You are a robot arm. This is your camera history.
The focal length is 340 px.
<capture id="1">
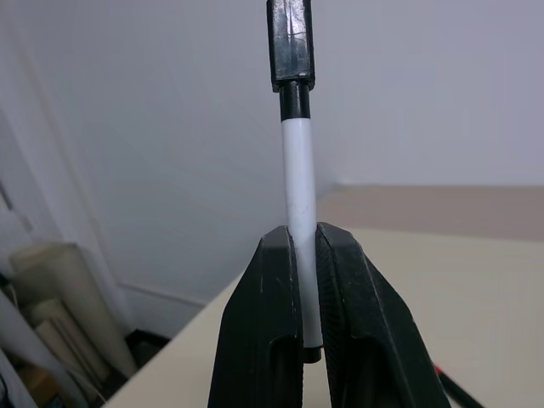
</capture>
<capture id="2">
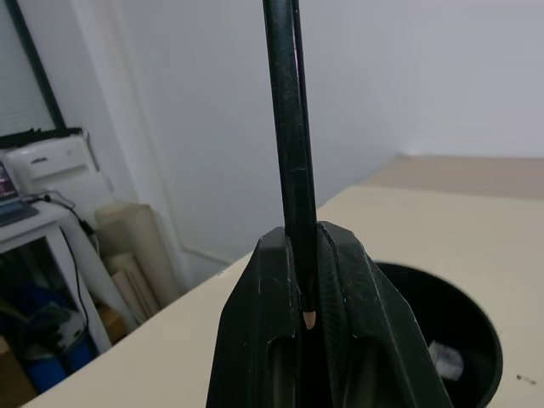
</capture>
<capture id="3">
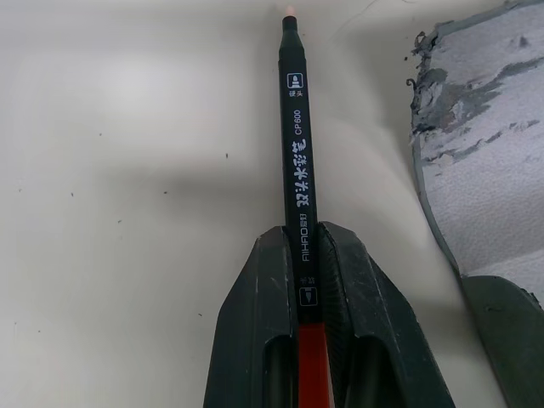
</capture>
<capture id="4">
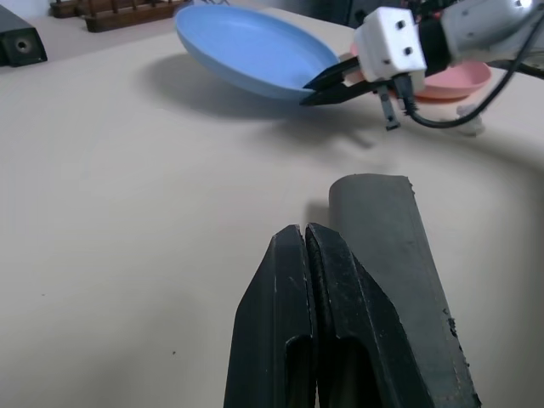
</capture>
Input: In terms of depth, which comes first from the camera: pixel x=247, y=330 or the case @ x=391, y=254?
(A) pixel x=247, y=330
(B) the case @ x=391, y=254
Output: A
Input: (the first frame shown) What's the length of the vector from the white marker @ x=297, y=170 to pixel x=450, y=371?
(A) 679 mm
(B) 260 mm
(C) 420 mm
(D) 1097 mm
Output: B
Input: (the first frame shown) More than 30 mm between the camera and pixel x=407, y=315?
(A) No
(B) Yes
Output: B
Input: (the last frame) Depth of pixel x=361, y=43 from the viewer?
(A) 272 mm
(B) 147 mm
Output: A
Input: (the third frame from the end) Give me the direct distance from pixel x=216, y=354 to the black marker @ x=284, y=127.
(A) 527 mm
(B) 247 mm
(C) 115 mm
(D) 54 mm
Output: D
